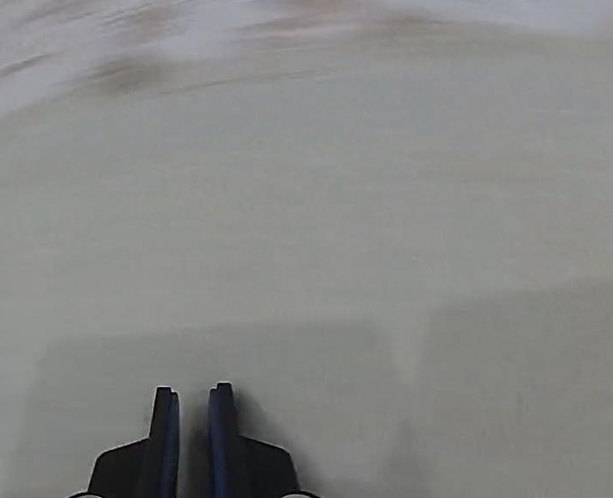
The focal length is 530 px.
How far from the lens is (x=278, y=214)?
18.4 cm

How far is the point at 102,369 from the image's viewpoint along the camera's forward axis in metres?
0.156

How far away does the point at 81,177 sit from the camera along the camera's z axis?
0.223 m

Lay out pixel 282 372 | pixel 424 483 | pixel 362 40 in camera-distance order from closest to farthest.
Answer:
pixel 424 483 → pixel 282 372 → pixel 362 40

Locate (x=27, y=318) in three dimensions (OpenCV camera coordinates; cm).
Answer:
(-10.1, 2.5, 17.5)

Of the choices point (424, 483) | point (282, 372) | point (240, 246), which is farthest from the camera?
point (240, 246)

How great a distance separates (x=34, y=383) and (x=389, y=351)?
11.3cm

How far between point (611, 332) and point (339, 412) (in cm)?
8.2

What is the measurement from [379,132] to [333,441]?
0.389 feet

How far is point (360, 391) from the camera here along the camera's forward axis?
0.455 feet

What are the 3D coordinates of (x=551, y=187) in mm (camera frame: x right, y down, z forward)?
(85, -21, 170)

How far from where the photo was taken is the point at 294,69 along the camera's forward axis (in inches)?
9.48

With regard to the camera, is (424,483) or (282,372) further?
(282,372)

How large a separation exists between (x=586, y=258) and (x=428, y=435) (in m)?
0.075

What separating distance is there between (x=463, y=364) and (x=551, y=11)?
19.8cm

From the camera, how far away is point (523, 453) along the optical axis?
120 mm

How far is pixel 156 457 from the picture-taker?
0.094 metres

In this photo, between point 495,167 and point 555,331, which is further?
point 495,167

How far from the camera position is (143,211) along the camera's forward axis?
0.651 ft

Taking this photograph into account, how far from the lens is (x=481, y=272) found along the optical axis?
15.6cm

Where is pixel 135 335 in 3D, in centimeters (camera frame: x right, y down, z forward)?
(-5.4, 2.7, 16.2)

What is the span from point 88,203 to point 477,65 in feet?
0.582

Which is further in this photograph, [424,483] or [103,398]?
[103,398]
